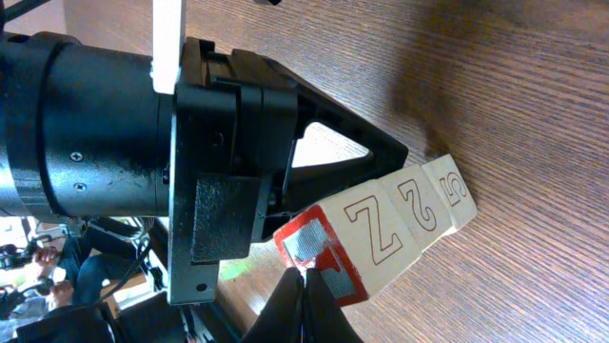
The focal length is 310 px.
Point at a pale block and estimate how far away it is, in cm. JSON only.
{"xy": [415, 199], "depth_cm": 12.0}
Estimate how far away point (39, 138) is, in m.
0.077
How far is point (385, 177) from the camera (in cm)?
11.7
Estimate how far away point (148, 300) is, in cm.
33.3
